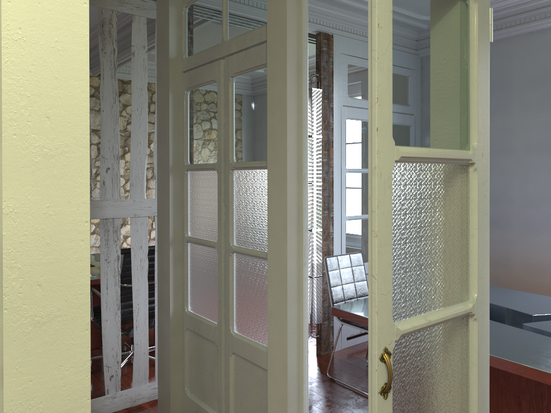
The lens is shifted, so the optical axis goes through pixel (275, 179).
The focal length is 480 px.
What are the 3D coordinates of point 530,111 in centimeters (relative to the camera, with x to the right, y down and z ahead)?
(219, -59, 410)

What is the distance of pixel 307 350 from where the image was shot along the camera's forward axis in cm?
205

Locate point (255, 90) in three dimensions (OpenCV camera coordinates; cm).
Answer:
(-10, -43, 232)

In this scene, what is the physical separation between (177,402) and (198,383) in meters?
0.24

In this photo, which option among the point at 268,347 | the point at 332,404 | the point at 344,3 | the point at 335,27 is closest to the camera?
the point at 268,347

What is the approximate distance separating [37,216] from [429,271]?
981 mm

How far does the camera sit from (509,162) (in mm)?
4239

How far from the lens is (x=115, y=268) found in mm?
3086

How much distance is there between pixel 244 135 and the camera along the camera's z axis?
2.40 metres

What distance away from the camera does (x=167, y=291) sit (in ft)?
9.46

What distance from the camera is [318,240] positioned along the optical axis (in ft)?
13.3

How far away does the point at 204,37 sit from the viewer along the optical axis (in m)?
2.71

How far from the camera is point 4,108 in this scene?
22.0 inches

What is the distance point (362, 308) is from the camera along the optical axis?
3.19 metres

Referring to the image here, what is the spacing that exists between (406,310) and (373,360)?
0.16 metres

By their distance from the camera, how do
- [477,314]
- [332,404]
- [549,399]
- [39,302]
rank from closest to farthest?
1. [39,302]
2. [477,314]
3. [549,399]
4. [332,404]

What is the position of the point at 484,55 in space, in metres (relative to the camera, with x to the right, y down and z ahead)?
(0.61, -0.36, 1.39)

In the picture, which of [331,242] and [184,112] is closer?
[184,112]

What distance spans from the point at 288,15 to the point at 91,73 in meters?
4.44

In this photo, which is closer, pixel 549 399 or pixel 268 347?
pixel 268 347

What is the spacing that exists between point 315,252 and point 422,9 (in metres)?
2.99

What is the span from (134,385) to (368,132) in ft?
9.10

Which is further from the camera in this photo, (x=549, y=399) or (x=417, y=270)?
(x=549, y=399)
